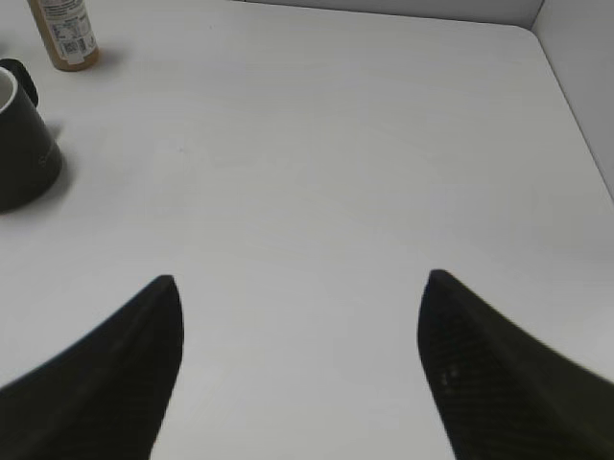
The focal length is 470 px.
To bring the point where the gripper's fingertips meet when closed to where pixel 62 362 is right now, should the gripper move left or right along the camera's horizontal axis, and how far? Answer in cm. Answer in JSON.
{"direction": "left", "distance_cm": 4.0}

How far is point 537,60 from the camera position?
579 mm

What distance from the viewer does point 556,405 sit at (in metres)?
0.066

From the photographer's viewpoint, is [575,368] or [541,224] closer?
[575,368]

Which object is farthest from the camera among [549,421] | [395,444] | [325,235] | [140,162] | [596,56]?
[596,56]

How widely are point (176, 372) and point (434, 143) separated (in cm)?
40.9

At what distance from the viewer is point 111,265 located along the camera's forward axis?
0.367m

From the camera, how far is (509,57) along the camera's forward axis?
58.0 centimetres

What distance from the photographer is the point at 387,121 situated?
19.43 inches

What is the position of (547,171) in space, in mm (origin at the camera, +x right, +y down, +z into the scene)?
(231, -40, 460)

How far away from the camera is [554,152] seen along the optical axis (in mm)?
477

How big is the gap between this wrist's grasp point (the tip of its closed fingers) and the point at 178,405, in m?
0.226

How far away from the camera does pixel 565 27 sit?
551 mm

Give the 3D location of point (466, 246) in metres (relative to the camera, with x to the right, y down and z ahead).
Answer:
(0.133, 0.029, 0.398)

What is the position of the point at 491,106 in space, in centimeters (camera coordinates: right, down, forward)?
(20.0, -11.6, 51.8)

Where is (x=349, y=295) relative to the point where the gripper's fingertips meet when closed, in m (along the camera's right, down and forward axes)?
(0.033, 0.039, 0.242)

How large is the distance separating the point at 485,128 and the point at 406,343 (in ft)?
0.867

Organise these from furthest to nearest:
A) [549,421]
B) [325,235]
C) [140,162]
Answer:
[140,162] > [325,235] > [549,421]

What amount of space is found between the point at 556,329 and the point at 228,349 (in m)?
0.244

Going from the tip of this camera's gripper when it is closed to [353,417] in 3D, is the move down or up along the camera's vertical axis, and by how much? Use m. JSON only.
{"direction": "down", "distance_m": 0.108}

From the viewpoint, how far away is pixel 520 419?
0.238ft

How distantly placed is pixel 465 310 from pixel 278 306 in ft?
0.878

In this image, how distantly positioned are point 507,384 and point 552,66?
0.598 metres

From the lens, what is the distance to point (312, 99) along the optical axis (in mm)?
509

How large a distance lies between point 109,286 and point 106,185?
0.340ft

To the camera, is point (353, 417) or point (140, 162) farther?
point (140, 162)

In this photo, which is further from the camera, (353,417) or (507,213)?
(507,213)
